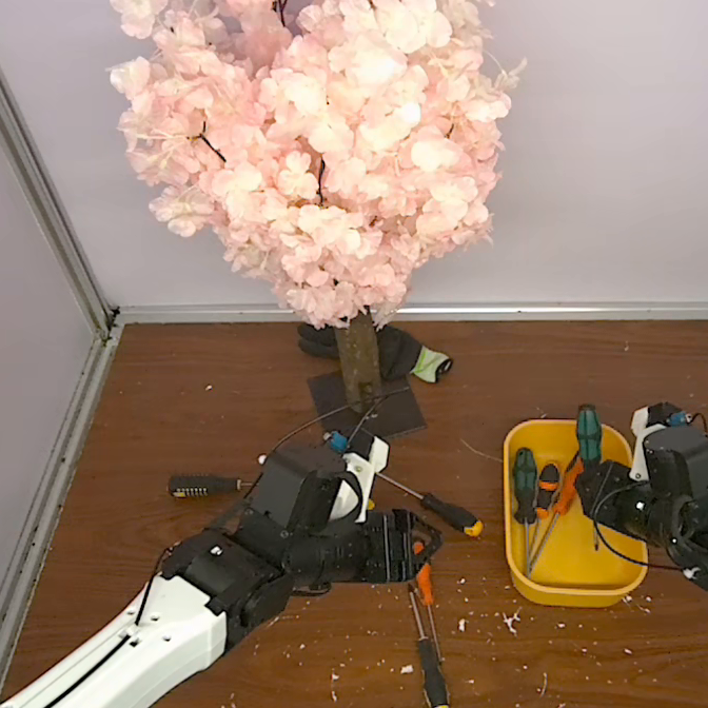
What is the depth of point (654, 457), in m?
0.697
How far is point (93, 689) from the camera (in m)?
0.477
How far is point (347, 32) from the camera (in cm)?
56.4
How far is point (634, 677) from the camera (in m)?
0.866
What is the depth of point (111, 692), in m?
0.480
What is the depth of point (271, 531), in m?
0.614
